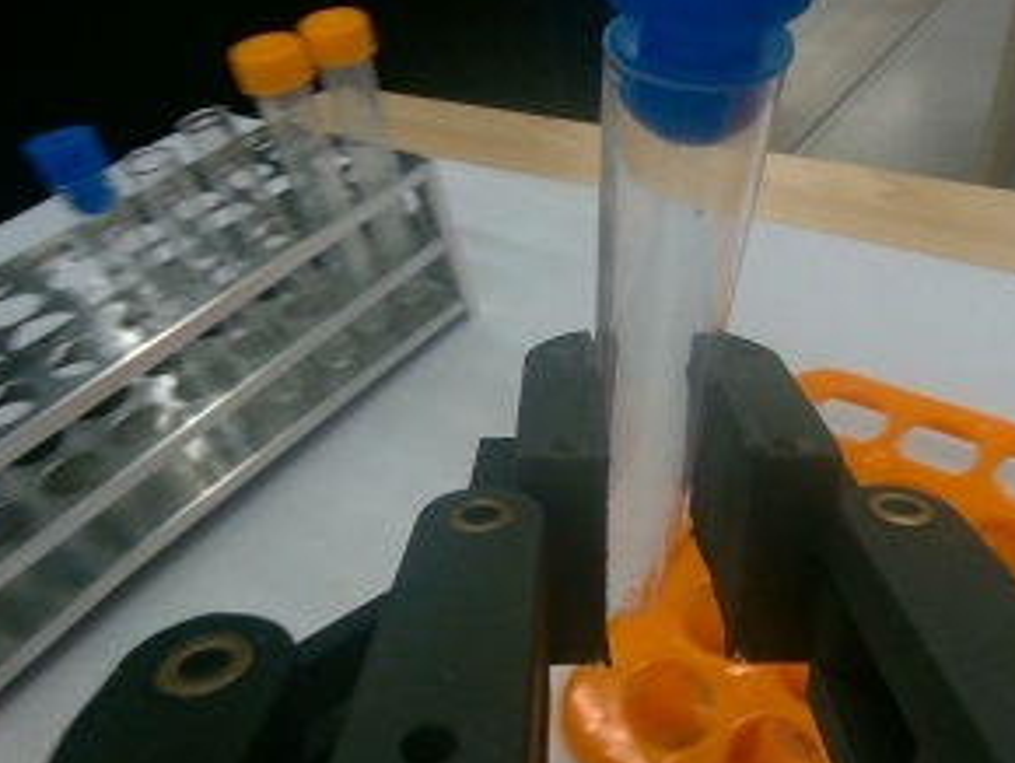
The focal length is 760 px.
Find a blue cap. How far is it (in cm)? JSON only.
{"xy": [68, 159], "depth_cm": 20.0}
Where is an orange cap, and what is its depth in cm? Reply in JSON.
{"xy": [337, 29], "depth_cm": 23.7}
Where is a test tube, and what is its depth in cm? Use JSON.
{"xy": [701, 141], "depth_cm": 5.7}
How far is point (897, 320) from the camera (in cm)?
29.5
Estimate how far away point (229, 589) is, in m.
0.243
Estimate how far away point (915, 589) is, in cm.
6.2
